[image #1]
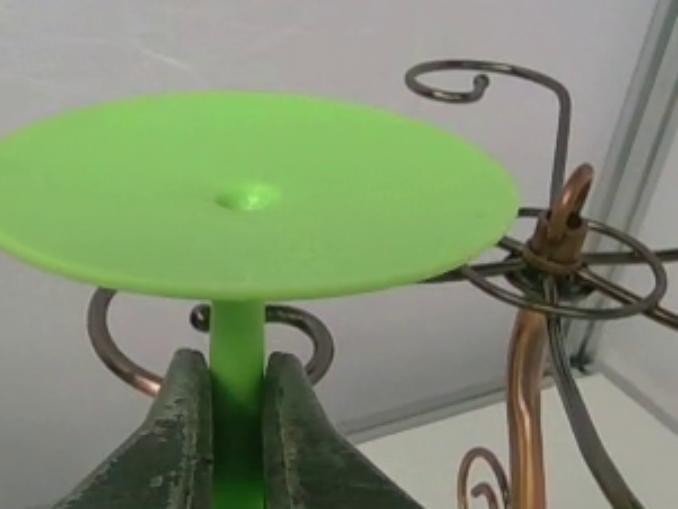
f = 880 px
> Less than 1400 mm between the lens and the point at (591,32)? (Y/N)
Y
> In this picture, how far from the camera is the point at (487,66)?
Approx. 612 mm
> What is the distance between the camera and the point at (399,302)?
Approx. 700 mm
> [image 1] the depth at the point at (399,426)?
Approx. 698 mm
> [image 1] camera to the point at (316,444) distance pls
Approx. 102 mm
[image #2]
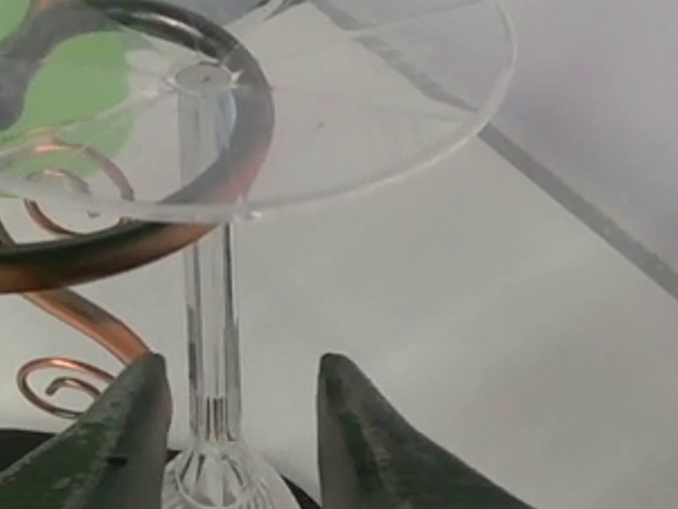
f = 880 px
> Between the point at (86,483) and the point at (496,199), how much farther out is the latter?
Approx. 521 mm
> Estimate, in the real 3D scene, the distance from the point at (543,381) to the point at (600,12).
Approx. 242 mm
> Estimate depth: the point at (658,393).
Approx. 508 mm
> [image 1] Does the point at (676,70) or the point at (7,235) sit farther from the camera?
The point at (676,70)
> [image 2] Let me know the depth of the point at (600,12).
Approx. 577 mm
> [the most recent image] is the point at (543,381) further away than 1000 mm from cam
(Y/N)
N
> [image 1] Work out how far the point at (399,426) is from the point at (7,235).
Approx. 616 mm
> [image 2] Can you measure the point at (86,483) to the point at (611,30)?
Approx. 552 mm
